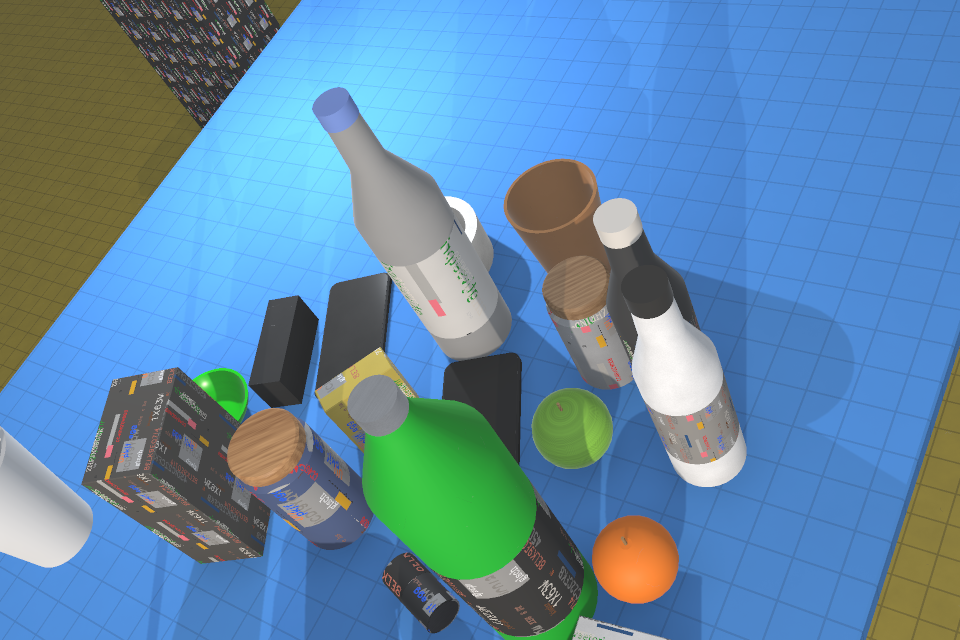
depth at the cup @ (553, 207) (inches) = 36.4
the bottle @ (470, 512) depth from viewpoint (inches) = 22.4
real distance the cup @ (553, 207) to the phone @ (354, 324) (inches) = 9.3
